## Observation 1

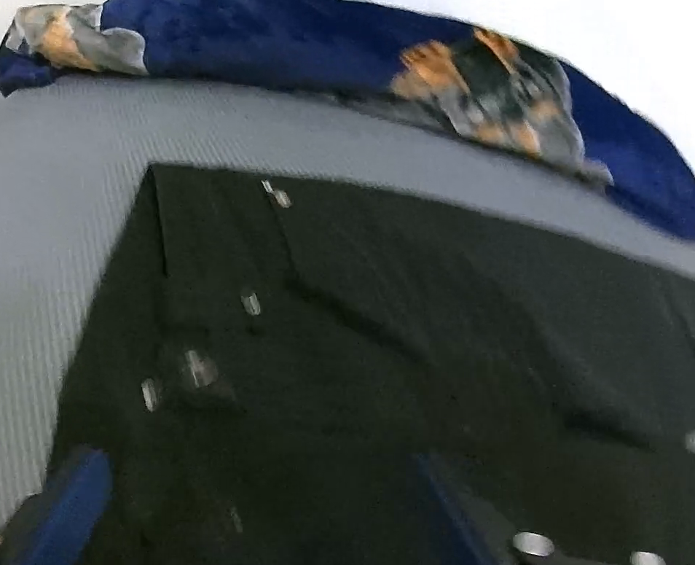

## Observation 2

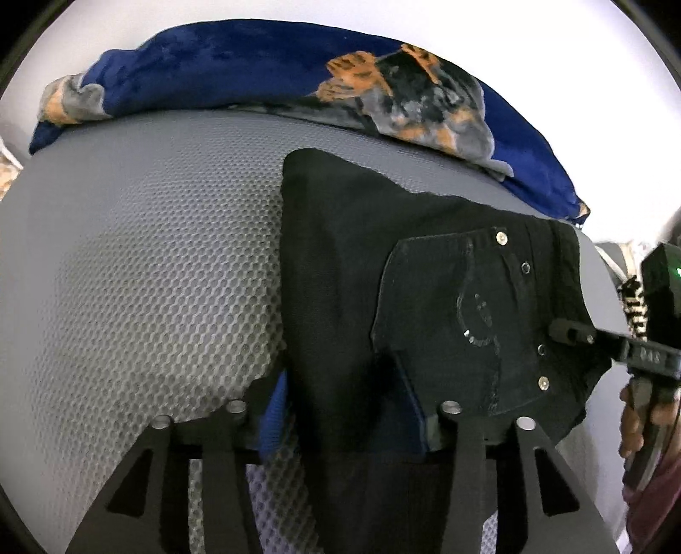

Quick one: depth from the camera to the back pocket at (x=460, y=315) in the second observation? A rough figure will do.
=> about 134 mm
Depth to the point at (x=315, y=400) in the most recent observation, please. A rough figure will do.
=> about 94 mm
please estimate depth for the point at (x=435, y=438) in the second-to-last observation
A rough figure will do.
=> about 209 mm
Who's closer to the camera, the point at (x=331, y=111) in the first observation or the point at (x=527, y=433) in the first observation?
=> the point at (x=527, y=433) in the first observation
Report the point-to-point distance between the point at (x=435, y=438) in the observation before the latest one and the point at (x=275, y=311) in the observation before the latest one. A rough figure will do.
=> about 105 mm
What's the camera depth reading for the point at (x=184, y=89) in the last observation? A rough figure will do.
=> about 168 mm
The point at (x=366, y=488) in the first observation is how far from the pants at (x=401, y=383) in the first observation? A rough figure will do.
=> about 57 mm
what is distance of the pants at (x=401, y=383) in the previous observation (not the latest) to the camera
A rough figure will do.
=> about 223 mm
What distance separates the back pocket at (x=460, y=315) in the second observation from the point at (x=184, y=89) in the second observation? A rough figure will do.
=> about 306 mm
